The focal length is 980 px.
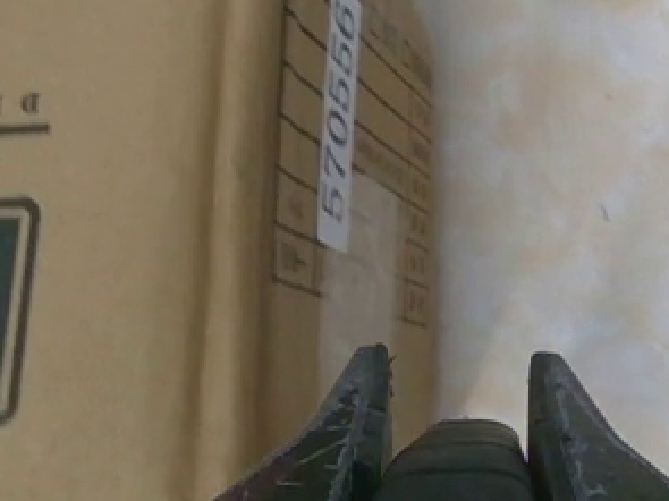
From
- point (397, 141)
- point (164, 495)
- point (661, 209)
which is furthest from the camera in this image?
point (661, 209)

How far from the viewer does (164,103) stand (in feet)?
0.724

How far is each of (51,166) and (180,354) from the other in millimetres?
53

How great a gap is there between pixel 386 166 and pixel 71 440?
0.122 m

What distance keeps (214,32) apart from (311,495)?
0.488 feet

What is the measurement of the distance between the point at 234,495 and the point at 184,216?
0.128 meters

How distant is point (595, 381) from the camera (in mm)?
322

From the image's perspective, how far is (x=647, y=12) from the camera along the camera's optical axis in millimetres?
337

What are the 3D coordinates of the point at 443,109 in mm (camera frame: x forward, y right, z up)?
(352, 40, 51)

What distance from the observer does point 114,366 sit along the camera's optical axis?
211 mm

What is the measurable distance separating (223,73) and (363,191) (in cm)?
6.5

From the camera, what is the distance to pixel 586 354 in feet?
1.065

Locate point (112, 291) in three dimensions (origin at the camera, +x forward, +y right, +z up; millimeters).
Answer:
(215, -45, -8)

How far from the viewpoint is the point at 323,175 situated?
243 millimetres

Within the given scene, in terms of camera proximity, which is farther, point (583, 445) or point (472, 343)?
point (472, 343)

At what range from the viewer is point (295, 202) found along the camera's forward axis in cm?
22.8

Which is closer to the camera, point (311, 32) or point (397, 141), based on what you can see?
point (311, 32)

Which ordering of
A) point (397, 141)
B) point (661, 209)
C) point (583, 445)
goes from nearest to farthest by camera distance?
point (583, 445) < point (397, 141) < point (661, 209)

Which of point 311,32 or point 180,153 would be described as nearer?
point 180,153

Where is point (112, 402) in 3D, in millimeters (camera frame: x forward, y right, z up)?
(209, -44, -31)

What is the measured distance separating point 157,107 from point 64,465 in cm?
7.7

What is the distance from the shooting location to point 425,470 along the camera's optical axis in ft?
0.322

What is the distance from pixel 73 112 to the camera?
0.745ft
